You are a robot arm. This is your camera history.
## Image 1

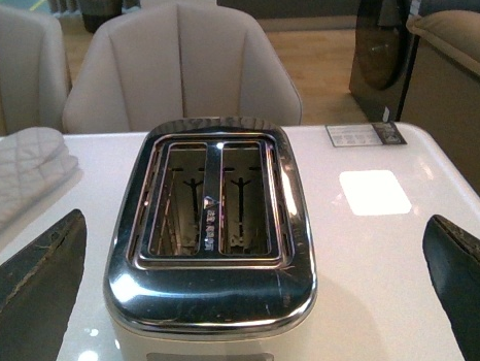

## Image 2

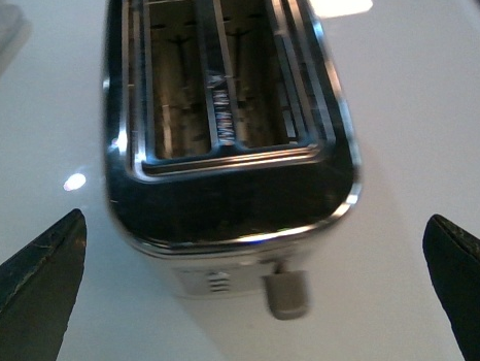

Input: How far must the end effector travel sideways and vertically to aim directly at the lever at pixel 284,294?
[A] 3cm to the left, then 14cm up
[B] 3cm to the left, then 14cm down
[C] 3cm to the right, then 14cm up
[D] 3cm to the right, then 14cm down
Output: D
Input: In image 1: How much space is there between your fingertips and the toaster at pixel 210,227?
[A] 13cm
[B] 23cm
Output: B
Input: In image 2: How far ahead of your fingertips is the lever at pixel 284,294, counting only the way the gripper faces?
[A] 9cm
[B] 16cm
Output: A
